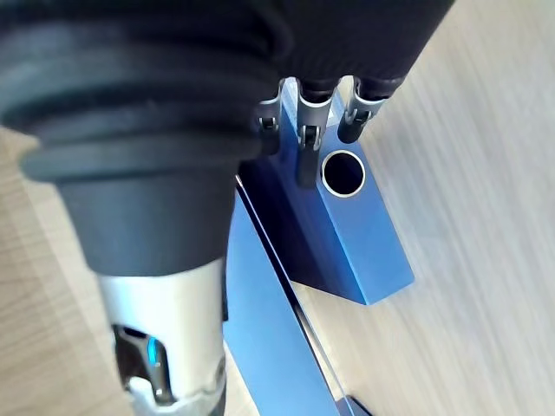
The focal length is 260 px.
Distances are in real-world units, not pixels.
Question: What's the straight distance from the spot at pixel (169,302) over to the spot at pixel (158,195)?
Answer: roughly 0.022 meters

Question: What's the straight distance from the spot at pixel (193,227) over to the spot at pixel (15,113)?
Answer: roughly 0.035 meters

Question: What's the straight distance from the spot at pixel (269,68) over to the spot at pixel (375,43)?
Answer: roughly 0.031 meters

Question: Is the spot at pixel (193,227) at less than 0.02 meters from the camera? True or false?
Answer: false

